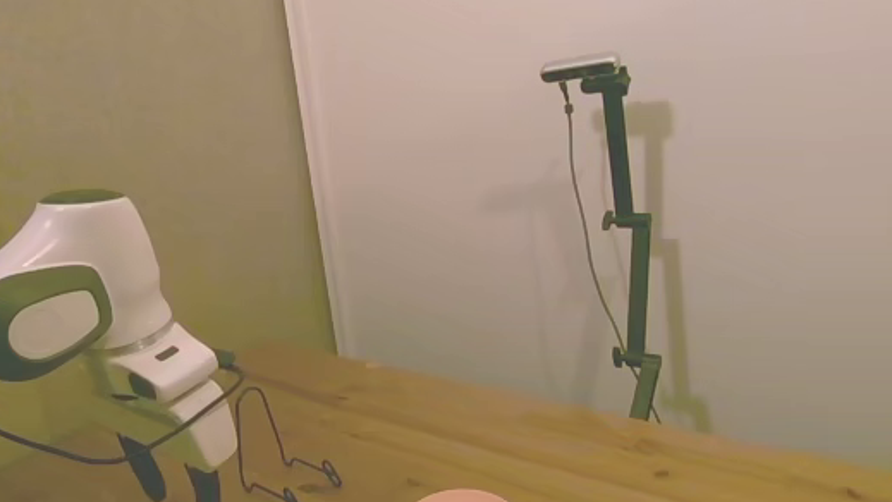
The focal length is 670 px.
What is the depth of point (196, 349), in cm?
60.8
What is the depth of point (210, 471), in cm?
65.1
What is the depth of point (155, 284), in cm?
60.3
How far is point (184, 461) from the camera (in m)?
0.639
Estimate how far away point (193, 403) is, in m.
0.586
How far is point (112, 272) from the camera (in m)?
0.566
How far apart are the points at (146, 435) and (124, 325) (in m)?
0.129
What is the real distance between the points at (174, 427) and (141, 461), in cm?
12.8
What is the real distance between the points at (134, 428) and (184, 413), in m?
0.114
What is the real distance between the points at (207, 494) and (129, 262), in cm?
24.5
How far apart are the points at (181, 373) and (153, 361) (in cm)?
3.0
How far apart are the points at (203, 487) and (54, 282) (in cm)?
25.4
